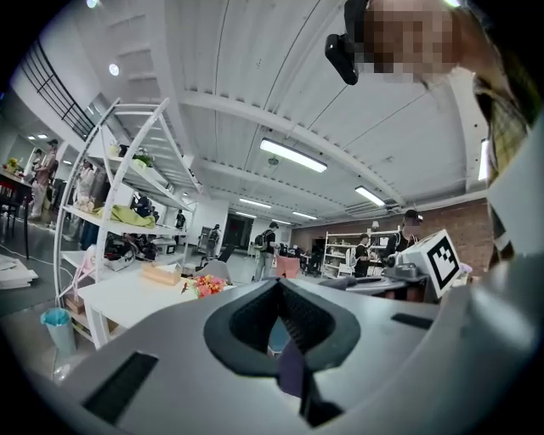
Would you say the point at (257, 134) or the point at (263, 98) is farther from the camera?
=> the point at (257, 134)
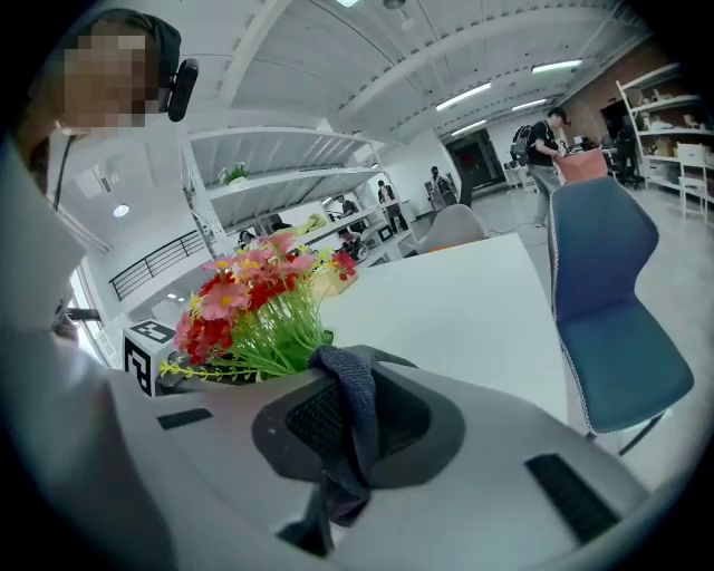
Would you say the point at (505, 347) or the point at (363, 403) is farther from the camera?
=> the point at (505, 347)
